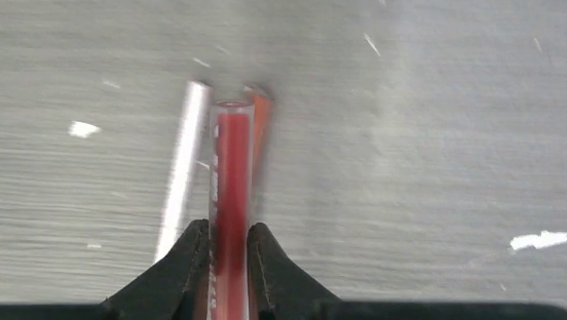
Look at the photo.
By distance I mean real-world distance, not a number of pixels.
[INFO] spatial distance point (164, 221) to point (529, 66): 18.5 cm
[INFO] real distance point (333, 11) to point (205, 126): 7.7 cm
[INFO] distance camera to point (366, 238): 22.9 cm
[INFO] camera-to-point (46, 213) distance: 21.9 cm
[INFO] point (164, 221) distance from viewpoint: 22.2 cm
